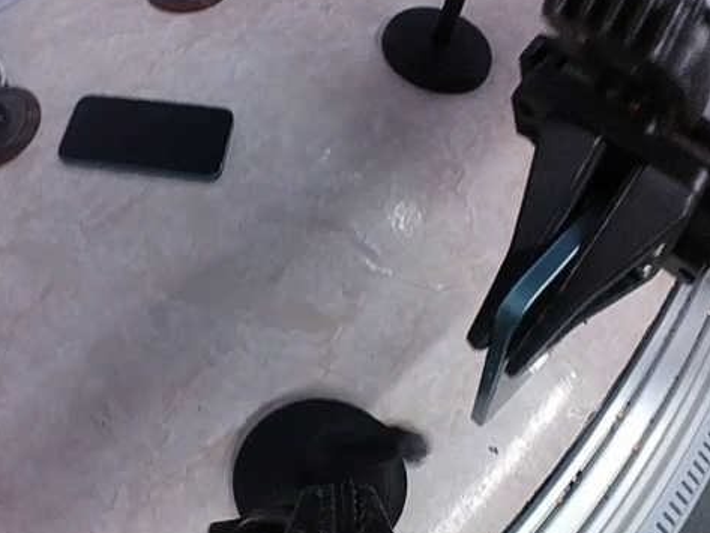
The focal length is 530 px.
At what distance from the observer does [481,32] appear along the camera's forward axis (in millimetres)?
507

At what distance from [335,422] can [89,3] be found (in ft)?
1.611

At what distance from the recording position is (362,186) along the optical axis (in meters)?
0.429

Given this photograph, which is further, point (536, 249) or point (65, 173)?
point (65, 173)

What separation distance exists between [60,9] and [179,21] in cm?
14.6

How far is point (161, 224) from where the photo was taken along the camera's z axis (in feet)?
1.288

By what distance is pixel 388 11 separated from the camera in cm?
51.8

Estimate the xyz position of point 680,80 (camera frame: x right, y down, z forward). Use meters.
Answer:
(0.063, -0.035, 0.084)

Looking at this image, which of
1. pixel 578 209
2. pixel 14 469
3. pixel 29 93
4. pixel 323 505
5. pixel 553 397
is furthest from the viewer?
pixel 29 93

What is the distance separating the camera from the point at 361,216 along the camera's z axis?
16.50 inches

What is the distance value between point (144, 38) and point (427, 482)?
18.48 inches

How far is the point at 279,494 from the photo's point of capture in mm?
327

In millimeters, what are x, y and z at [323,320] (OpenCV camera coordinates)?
(-23, 39, 383)

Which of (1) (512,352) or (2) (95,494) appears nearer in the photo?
(1) (512,352)

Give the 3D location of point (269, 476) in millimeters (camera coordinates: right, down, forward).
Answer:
(-56, 140, 331)

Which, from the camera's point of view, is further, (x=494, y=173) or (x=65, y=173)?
(x=494, y=173)

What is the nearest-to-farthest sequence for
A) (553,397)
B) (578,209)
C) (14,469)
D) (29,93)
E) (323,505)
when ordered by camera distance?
1. (323,505)
2. (578,209)
3. (14,469)
4. (553,397)
5. (29,93)

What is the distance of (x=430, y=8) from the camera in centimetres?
50.9

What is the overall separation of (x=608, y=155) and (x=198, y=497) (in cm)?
31.4

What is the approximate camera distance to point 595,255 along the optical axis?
0.147 meters

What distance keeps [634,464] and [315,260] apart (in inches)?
12.02

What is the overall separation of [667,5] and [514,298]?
0.302ft

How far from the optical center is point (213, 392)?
1.153 feet
